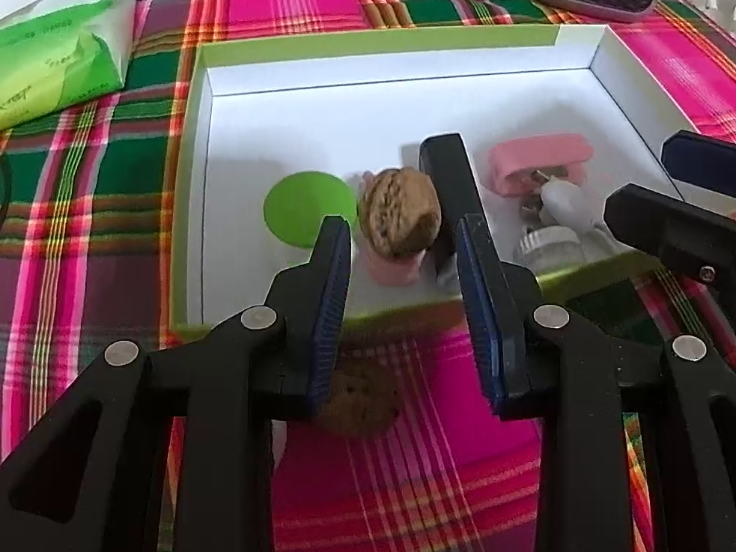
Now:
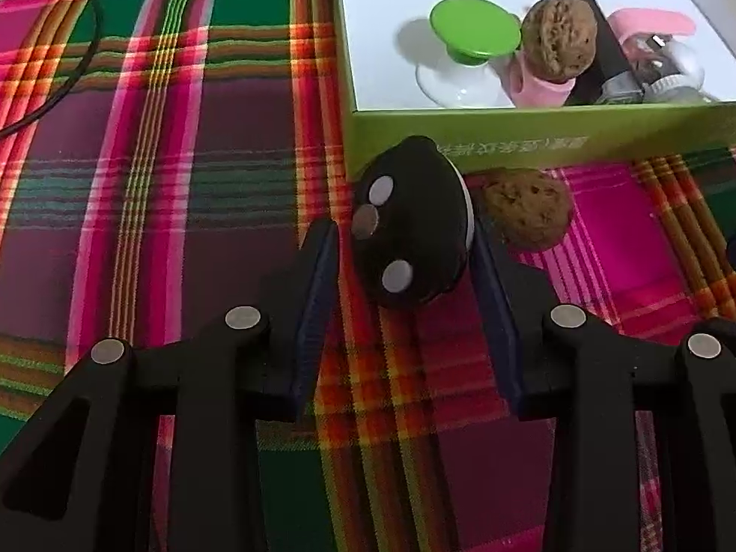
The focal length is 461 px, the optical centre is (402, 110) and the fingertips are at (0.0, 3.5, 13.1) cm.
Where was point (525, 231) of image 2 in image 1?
[342, 429]
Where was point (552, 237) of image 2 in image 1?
[374, 430]
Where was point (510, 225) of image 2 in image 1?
[328, 424]
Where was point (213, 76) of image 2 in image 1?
[95, 249]
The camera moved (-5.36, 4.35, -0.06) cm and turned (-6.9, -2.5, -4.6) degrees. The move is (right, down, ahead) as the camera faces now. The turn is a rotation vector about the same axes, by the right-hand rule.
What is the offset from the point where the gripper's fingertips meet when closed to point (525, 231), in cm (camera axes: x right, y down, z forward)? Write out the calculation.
Match in image 1: (342, 429)
Lens distortion: too large to triangulate
Depth: about 12.4 cm
Right of the camera: about 3.5 cm
Down from the camera: about 3.4 cm
Offset = (right, down, depth) - fingertips = (3.5, 3.4, 12.4) - (0.0, 3.5, 13.1) = (3.5, -0.1, -0.7) cm
Between the fingers? maybe
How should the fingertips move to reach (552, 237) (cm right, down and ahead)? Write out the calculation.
Match in image 1: (374, 430)
Lens distortion: too large to triangulate
Depth: about 12.6 cm
Right of the camera: about 4.4 cm
Down from the camera: about 3.7 cm
Offset = (right, down, depth) - fingertips = (4.4, 3.7, 12.6) - (0.0, 3.5, 13.1) = (4.4, 0.2, -0.5) cm
Between the fingers? maybe
